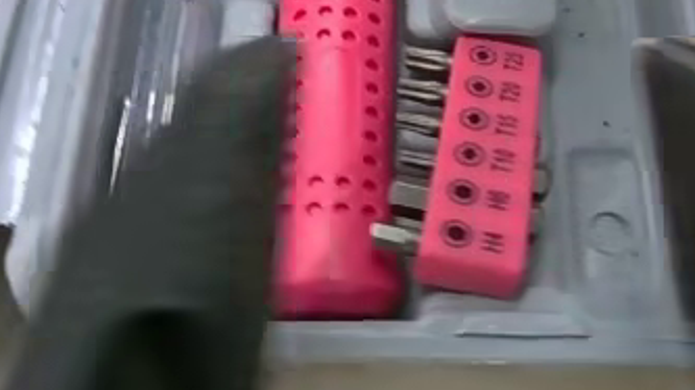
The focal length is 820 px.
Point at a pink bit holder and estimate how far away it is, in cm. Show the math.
Pixel: (472, 155)
Edge pixels: (436, 158), (537, 174)
Size in pixels = sqrt((537 - 436)^2 + (174 - 158)^2) = 102 px
Actual size: about 1.8 cm
Depth = focal length * actual size / size in pixels = 820 * 1.8 / 102 = 14.5 cm
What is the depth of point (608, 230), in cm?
15.0
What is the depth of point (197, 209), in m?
0.070
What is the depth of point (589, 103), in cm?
16.0
